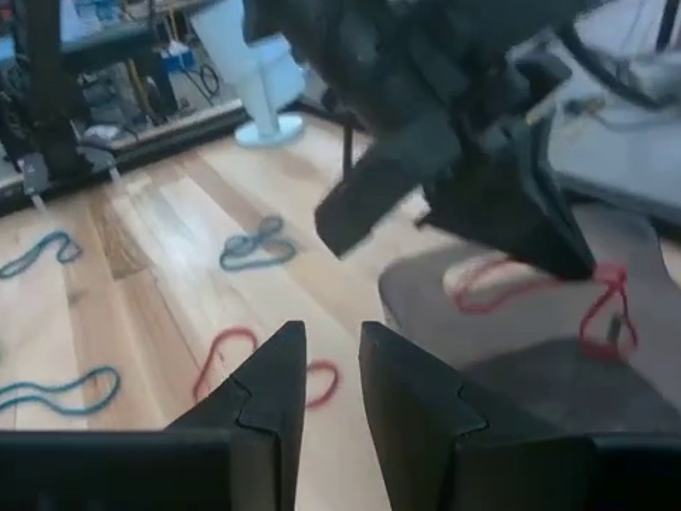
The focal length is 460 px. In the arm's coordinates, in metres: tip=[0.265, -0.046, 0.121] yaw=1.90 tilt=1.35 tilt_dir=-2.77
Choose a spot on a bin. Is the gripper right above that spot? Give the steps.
Bin: pixel (544, 371)
Where the gripper would land: below the picture
Offset right in the picture: about 0.110 m
Offset up in the picture: about 0.100 m
Picture right, in the arm's axes = (cos(yaw), sin(yaw)) = (cos(1.90), sin(1.90)) = (-0.323, 0.946)
Picture up, in the arm's axes = (-sin(yaw), cos(yaw)) = (-0.946, -0.323)
Move = offset right * picture right + offset up * picture up = 0.110 * (-0.323, 0.946) + 0.100 * (-0.946, -0.323) = (-0.130, 0.072) m
Target = tip + move = (0.265, -0.046) + (-0.130, 0.072) = (0.135, 0.026) m
Distance to move = sqrt((-0.130)^2 + 0.072^2) = 0.149 m
Lined up (within 0.02 m)? 0.149 >= 0.02, so no
